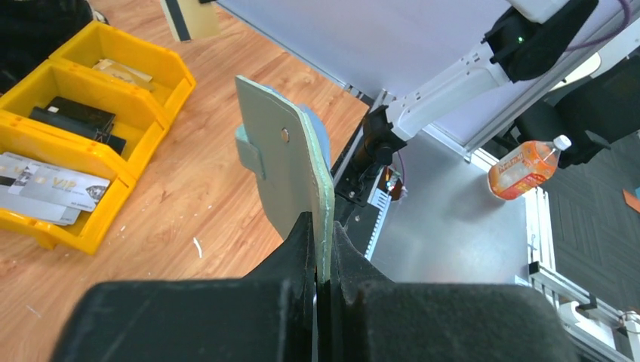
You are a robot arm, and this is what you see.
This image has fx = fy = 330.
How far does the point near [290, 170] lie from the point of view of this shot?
0.155m.
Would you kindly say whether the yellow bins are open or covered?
The yellow bins are open at the top, with items visible inside.
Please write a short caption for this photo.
A gripper holds a thin, pale panel above a wooden surface, with yellow bins and a robot arm nearby.
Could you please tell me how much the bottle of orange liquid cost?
Can't tell from the photo.
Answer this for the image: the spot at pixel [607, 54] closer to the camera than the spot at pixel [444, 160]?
No.
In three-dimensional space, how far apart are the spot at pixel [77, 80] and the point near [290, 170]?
0.507m.
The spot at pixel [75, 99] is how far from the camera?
0.511m.
